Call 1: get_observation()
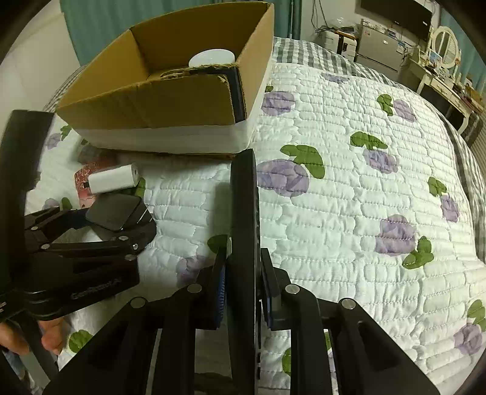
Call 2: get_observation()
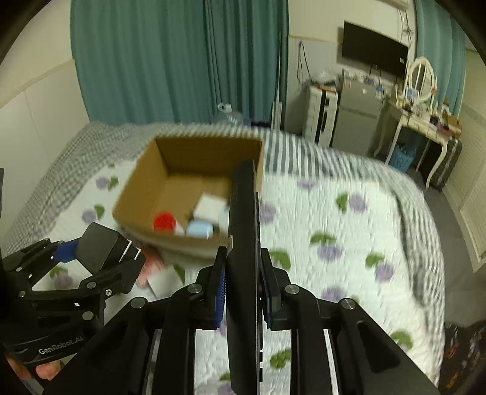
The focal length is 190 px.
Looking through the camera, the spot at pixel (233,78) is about 183 cm away.
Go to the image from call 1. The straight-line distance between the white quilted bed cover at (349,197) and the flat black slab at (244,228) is 10 cm.
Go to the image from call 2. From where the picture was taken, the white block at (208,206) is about 33 cm away.
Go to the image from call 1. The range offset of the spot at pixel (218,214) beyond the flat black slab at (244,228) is 4 cm.
